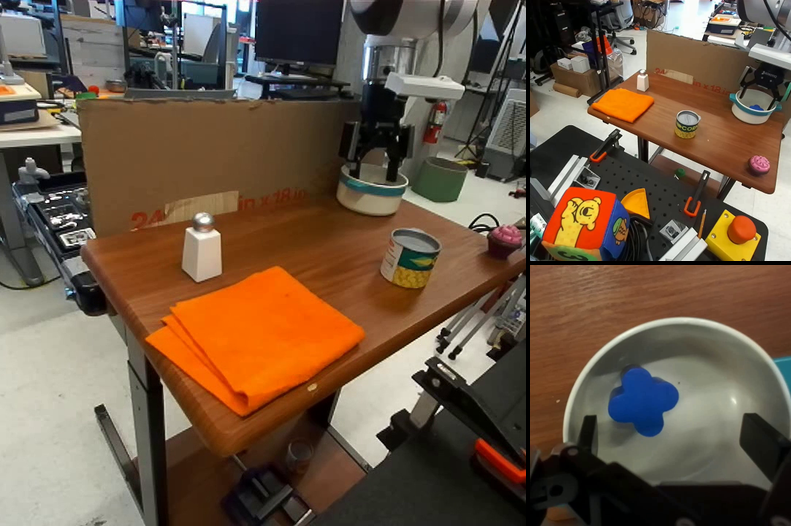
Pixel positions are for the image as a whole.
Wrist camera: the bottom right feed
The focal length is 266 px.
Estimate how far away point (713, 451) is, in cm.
19.6
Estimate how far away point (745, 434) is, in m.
0.158
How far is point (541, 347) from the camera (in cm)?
20.4
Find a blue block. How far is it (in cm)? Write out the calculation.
Pixel: (643, 400)
Endpoints: (616, 387), (663, 413)
Span in pixels = sqrt((663 - 616)^2 + (413 - 387)^2) = 54 px
Actual span ≈ 3.6 cm
Depth = focal length * actual span / span in pixels = 266 * 3.6 / 54 = 17.7 cm
